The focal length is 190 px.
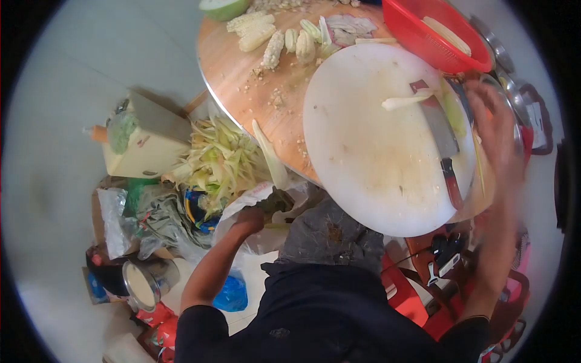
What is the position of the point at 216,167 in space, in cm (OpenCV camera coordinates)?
(-30.5, -8.0, 80.3)

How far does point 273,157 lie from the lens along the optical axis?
0.35 meters

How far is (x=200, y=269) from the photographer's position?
364mm

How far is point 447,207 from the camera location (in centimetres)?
27.3

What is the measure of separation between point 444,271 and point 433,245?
192 mm

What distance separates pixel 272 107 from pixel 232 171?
1.487 ft

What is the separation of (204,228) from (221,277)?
542mm

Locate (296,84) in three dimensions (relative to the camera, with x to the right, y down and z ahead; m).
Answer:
(0.025, -0.210, 0.347)

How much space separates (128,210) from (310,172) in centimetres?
115.9

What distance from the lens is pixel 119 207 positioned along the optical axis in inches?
30.93

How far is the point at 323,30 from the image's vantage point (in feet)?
1.04

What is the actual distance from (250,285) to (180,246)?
0.52m

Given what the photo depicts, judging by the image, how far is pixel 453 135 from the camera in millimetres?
270

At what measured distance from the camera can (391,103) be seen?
0.961ft

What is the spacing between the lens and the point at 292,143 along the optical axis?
0.35 metres

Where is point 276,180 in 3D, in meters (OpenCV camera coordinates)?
(-0.015, -0.009, 0.353)

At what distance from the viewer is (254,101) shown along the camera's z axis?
35.8 cm
